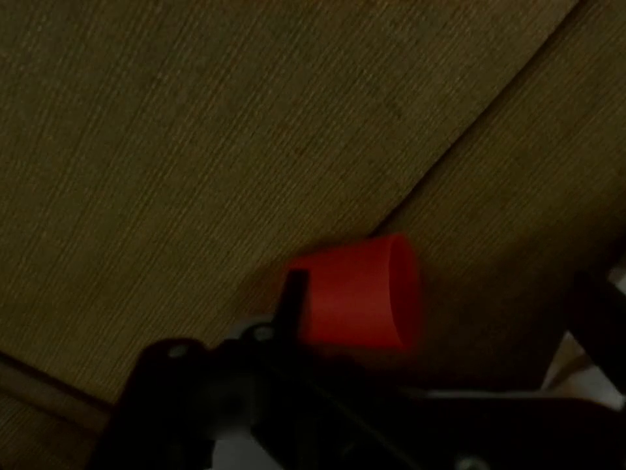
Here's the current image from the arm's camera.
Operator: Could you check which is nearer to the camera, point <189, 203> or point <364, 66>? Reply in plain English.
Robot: Point <364, 66> sits closer.
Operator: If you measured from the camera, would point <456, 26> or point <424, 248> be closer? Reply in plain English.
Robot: point <456, 26>
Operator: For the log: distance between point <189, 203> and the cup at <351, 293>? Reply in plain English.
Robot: Best guess: 0.128 m.
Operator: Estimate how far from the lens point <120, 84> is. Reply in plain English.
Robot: 0.301 m or so.
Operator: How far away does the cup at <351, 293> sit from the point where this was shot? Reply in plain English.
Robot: Close to 0.297 m.
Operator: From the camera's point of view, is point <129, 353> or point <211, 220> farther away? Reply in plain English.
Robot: That would be point <129, 353>.
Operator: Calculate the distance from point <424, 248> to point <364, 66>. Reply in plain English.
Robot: Close to 0.132 m.
